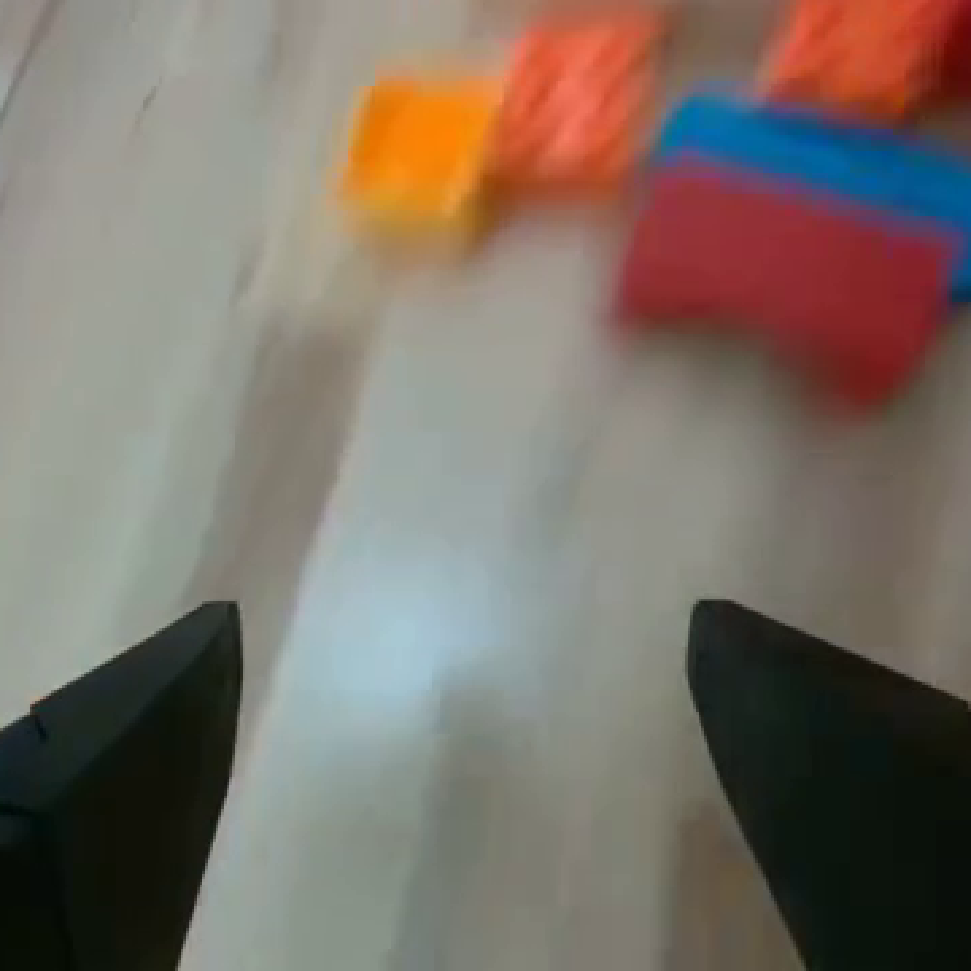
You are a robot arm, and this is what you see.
To place a caption next to the orange block seen at 856,52 inside the gap between the orange block seen at 856,52 and the gripper, should it sit to the left or right of the orange block seen at 856,52?
A) right
B) left
Answer:
B)
To close the sideways distance to the red block seen at 810,271, should the arm shift left or right as seen by the wrist camera?
A) right
B) left
Answer:
A)
